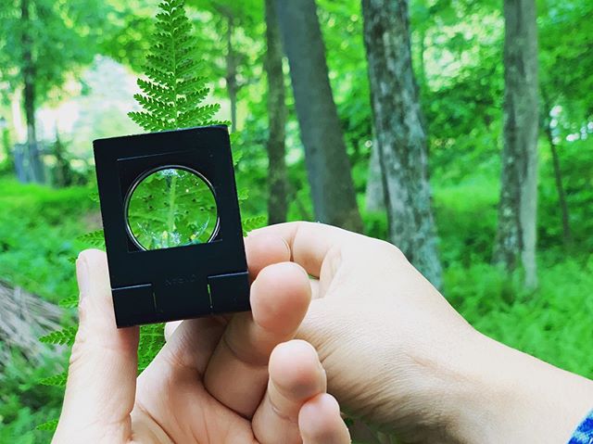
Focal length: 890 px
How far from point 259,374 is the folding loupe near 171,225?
Looks like 69mm.
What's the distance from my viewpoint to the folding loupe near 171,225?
269mm, roughly.
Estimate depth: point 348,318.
Around 337mm.
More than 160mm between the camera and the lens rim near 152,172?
Yep.
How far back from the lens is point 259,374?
Its depth is about 306mm.
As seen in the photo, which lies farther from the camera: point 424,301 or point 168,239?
It's point 424,301.
